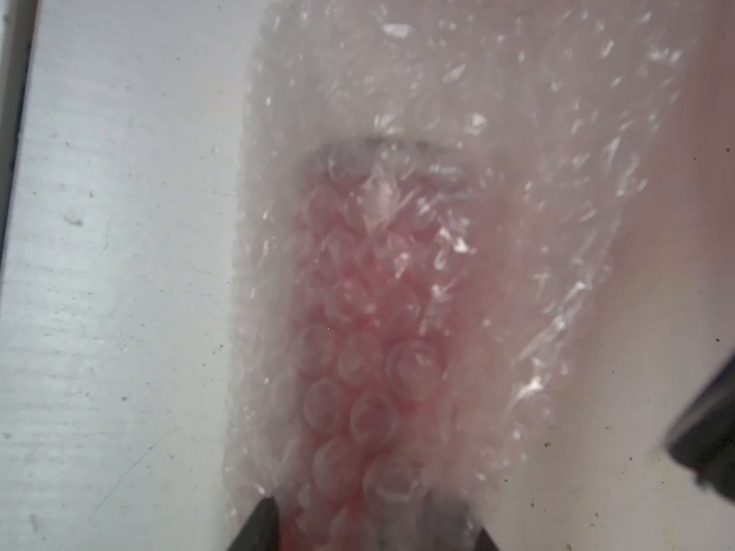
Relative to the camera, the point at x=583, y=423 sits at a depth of 18.4 centimetres.
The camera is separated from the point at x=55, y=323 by 11.6 centimetres.
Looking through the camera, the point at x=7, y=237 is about 11.3 centimetres away.
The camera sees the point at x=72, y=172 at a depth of 11.9 centimetres.
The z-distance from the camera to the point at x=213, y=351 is 13.0 centimetres.
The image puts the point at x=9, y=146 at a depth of 11.4 centimetres.
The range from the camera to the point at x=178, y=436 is 12.5 centimetres.
